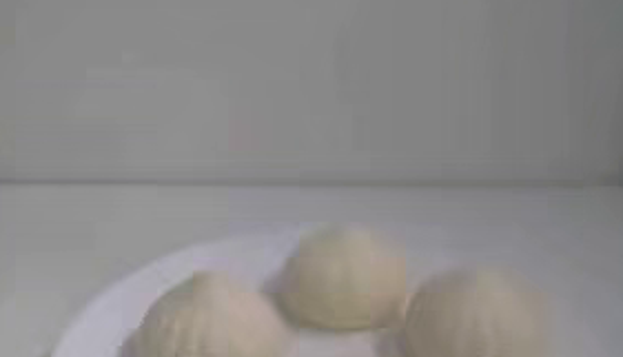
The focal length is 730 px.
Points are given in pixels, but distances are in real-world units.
Any idea how far the spot at (462, 349) is from the spot at (78, 78)?

412 mm

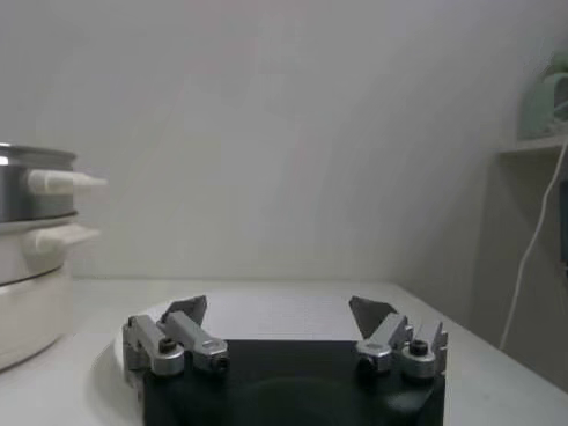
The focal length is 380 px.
Any idea how far the spot at (378, 160) is from the spot at (354, 137)?

68 mm

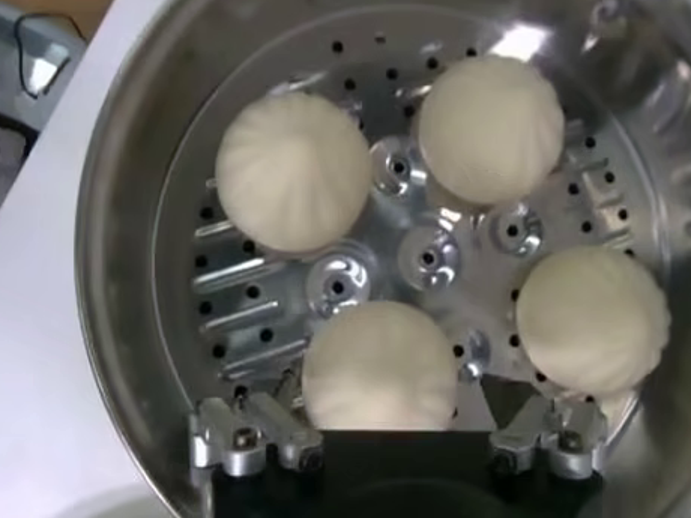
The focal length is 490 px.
Any idea how far the spot at (33, 362) is from the spot at (30, 509)?

106 mm

